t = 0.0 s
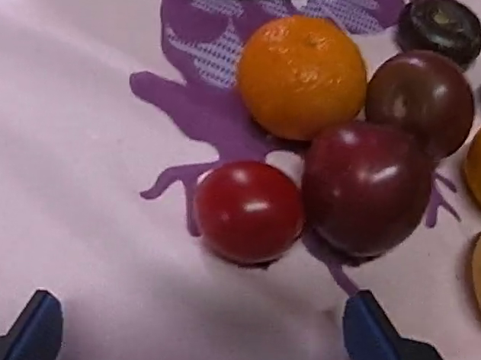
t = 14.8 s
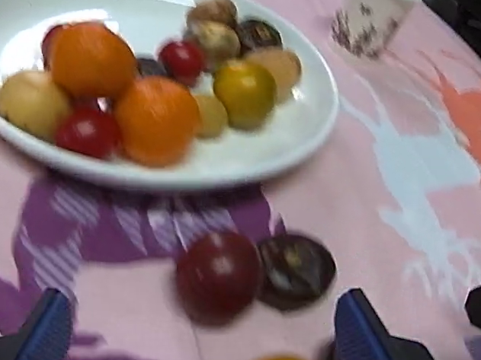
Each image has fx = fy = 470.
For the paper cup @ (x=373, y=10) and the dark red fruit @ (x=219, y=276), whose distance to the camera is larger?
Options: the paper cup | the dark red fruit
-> the paper cup
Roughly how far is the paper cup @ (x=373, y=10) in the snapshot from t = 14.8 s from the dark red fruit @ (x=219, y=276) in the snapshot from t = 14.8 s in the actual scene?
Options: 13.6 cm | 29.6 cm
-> 29.6 cm
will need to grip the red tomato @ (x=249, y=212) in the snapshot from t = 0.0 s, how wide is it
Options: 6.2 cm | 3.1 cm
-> 3.1 cm
